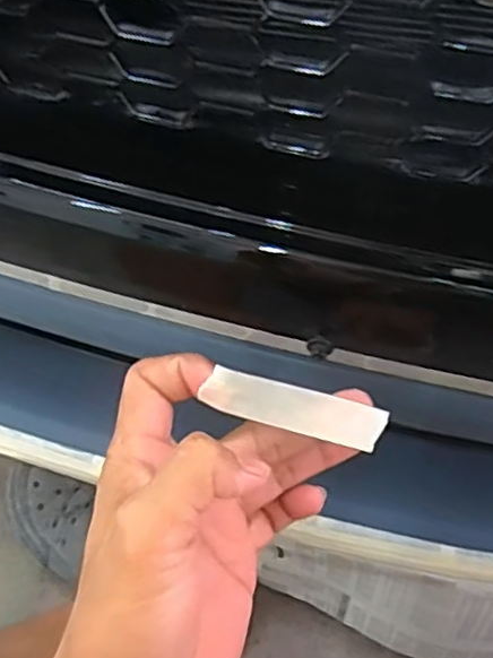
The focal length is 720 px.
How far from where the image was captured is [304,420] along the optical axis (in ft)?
0.949

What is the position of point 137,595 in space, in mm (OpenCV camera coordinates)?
(-35, 85, 231)

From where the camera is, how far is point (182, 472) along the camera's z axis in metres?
0.240

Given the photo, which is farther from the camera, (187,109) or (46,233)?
(46,233)

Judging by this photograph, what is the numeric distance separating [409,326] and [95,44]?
1.269ft

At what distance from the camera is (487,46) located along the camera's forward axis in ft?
1.005

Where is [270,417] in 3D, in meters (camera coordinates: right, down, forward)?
(0.010, 0.036, 0.290)

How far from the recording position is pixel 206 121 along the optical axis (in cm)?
39.5

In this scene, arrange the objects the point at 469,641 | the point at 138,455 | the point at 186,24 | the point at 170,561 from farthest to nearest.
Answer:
1. the point at 469,641
2. the point at 186,24
3. the point at 138,455
4. the point at 170,561

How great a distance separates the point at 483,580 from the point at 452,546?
3.6 centimetres

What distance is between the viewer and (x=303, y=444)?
303mm

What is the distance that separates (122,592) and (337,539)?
33.8cm

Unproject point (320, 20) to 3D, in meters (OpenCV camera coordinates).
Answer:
(0.033, -0.138, 0.321)

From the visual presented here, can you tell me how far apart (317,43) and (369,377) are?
182 mm

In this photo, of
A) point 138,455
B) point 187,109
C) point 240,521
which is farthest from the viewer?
point 187,109

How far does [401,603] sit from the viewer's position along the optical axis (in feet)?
1.934

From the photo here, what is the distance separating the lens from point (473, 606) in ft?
1.821

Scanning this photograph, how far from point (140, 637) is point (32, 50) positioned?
0.311 meters

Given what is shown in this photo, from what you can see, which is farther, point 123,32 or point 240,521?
point 123,32

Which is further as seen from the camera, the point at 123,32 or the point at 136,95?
the point at 136,95

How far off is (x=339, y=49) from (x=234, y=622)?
25.4cm

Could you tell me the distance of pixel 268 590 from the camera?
705 mm

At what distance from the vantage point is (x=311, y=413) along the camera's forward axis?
289 millimetres
